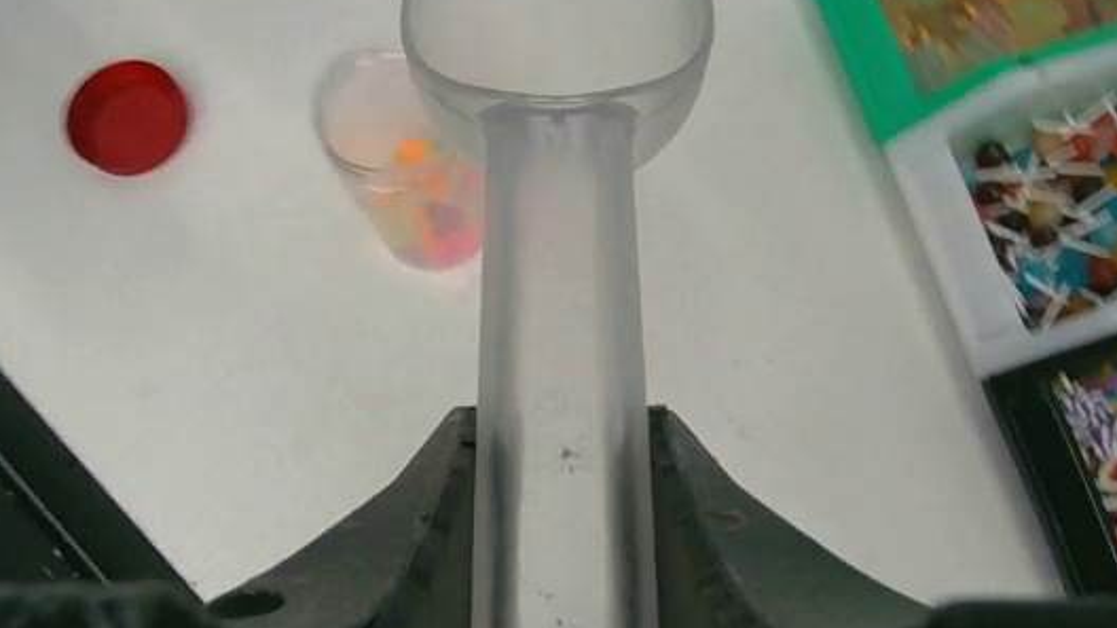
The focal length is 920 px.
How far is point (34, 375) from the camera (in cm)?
46.0
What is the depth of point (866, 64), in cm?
45.6
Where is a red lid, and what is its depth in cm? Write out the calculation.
Position in the image: (130, 106)
Edges: (86, 159), (170, 76)
Size in the image = √((170 − 86)² + (159 − 76)²) = 118 px
True size ≈ 6.3 cm
Distance from the camera = focal length × true size ÷ size in the image = 920 × 6.3 ÷ 118 = 49.1 cm
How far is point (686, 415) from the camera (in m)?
0.45
